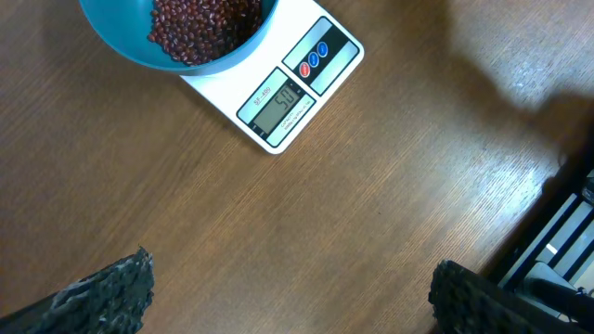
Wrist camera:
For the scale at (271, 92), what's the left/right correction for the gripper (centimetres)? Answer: left by 2.8
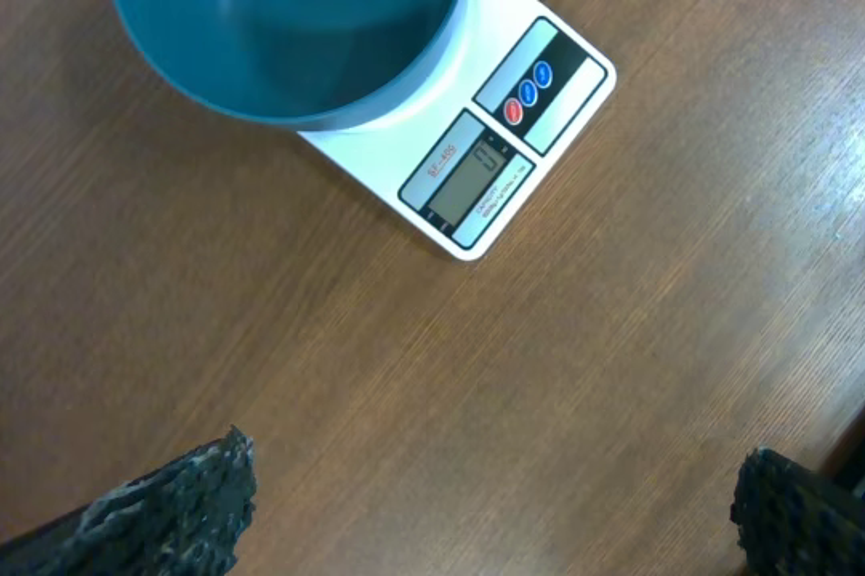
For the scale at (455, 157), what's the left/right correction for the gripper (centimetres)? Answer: left by 2.9
